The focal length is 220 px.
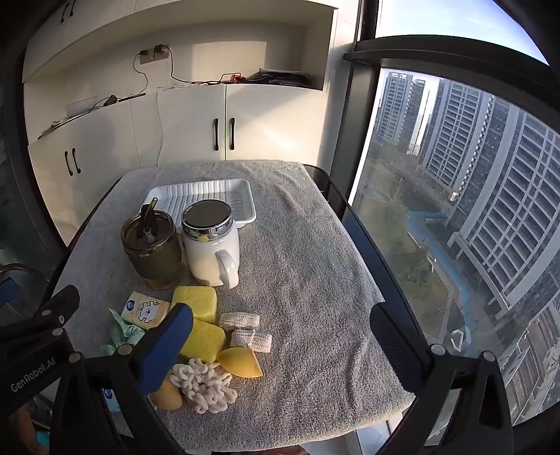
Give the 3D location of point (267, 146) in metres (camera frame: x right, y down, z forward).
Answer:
(-0.049, -0.379, 0.783)

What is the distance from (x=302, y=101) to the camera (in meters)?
0.67

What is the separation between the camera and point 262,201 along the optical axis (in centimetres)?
53.5

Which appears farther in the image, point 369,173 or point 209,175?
point 369,173

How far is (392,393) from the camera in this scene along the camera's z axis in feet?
0.71

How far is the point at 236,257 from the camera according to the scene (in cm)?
33.4

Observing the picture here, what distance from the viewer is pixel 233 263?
0.28 m

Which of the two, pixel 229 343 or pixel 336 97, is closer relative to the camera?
pixel 229 343

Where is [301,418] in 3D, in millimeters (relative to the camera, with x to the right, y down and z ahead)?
(26, 216, 198)

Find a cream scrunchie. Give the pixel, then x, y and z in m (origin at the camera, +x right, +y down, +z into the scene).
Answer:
(203, 383), at (-0.090, 0.163, 0.201)

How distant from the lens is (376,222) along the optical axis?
1064 mm

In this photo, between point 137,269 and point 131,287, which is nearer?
point 137,269

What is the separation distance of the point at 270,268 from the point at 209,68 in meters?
1.07

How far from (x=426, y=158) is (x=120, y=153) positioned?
126.8cm

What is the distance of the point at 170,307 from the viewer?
27.4cm

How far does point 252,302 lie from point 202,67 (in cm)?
113.8

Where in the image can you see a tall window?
(473, 209)

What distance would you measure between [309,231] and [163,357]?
412 mm

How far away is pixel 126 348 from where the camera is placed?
0.06 m
